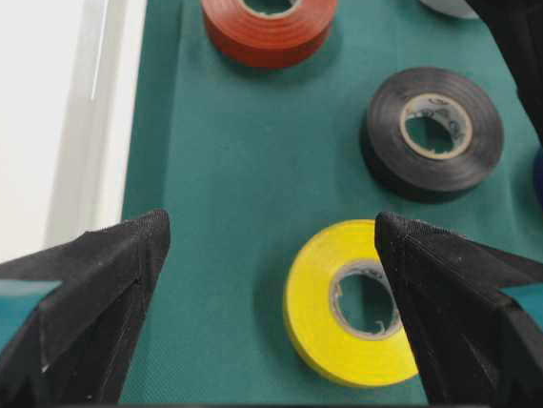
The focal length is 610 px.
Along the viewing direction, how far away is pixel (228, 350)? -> 27.3 cm
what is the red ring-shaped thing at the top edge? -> a roll of tape
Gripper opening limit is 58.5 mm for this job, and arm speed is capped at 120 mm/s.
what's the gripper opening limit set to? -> The gripper opening limit is 58.5 mm.
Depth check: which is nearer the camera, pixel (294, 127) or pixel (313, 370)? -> pixel (313, 370)
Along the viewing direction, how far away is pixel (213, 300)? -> 28.1 cm
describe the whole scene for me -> Several rolls of tape lie on a green surface, including a red one at the top, a black one on the right and a yellow one near the bottom. A white object runs along the left side. Dark gripper fingers reach in from the lower left and right.
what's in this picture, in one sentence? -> A gripper's view of red, black and yellow tape rolls on a green surface, with a white object at the left.
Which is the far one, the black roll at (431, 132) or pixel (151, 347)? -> the black roll at (431, 132)
